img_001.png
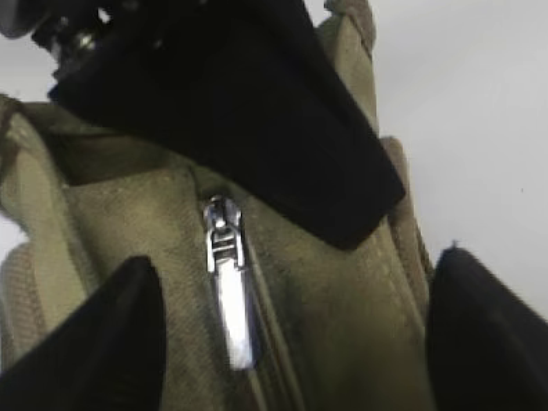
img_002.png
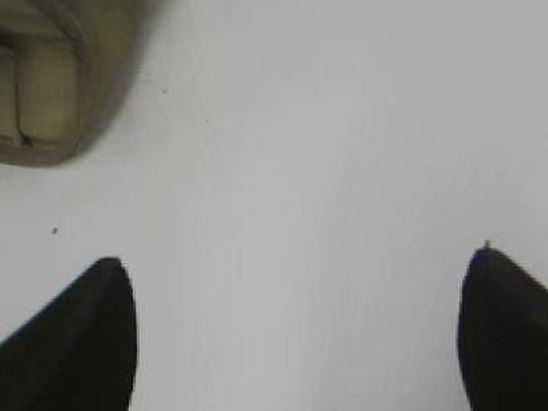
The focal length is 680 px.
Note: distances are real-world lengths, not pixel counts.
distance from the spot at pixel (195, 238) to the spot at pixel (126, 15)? Just about 155 mm.
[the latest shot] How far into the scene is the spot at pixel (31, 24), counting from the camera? The depth is 353 mm.
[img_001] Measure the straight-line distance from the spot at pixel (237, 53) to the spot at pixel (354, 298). About 73 mm apart.
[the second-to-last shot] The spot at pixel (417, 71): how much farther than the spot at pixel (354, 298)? It's 213 mm farther away.
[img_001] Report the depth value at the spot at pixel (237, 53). That's 143 mm.
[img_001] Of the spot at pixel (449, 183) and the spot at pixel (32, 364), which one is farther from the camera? The spot at pixel (449, 183) is further away.
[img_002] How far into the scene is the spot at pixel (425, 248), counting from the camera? Maybe 357 mm.
